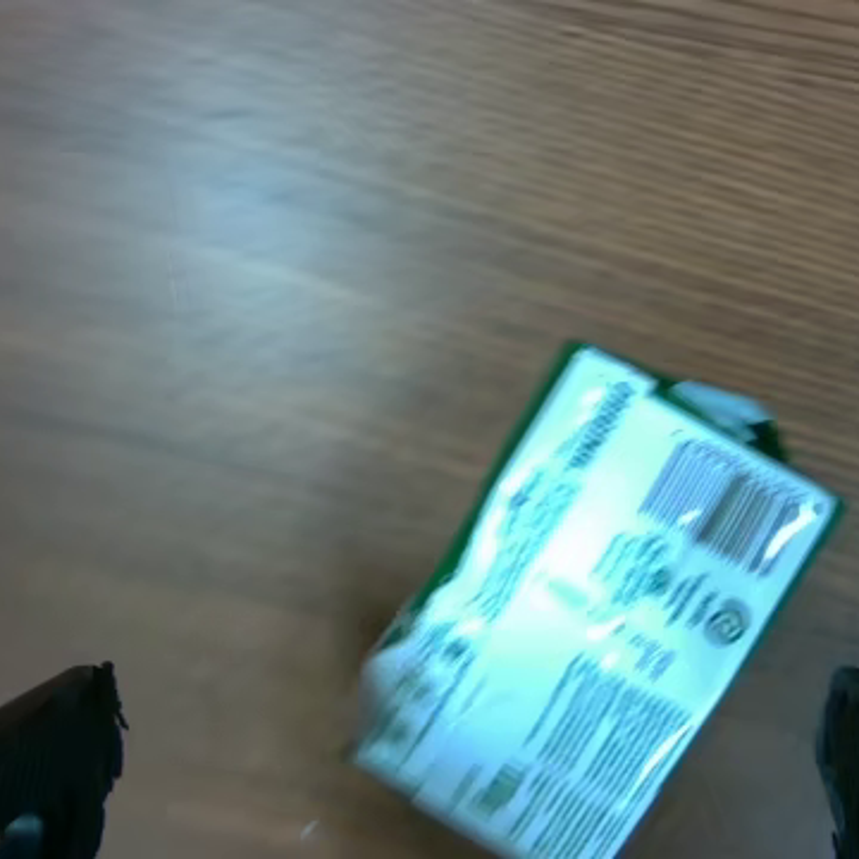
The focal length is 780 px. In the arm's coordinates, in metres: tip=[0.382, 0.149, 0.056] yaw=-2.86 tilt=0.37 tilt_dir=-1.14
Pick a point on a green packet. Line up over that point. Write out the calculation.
Green packet: at (549, 671)
Spot straight below the gripper: (481, 601)
Error right in the picture ≈ 0.013 m
Error up in the picture ≈ -0.013 m
Picture right, in the arm's axes = (cos(yaw), sin(yaw)) = (cos(-2.86), sin(-2.86)) = (-0.961, -0.278)
Picture up, in the arm's axes = (-sin(yaw), cos(yaw)) = (0.278, -0.961)
Move = error right × picture right + error up × picture up = 0.013 × (-0.961, -0.278) + (-0.013) × (0.278, -0.961) = (-0.016, 0.009) m
Target = tip + move = (0.382, 0.149) + (-0.016, 0.009) = (0.366, 0.158) m
Distance to move = √((-0.016)² + 0.009²) = 0.018 m
Lined up already (within 0.02 m)? 0.018 < 0.02, so yes
